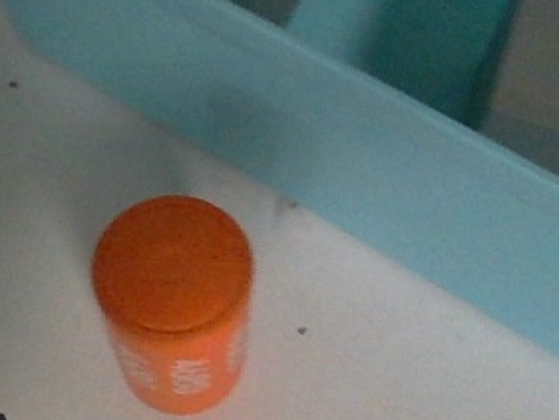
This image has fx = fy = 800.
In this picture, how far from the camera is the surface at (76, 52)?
32.4 centimetres
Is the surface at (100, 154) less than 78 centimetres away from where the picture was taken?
yes
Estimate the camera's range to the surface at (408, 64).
36.0 centimetres
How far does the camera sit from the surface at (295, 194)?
31.5 centimetres
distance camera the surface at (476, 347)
30.3 centimetres
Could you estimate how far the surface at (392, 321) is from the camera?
30.5 centimetres
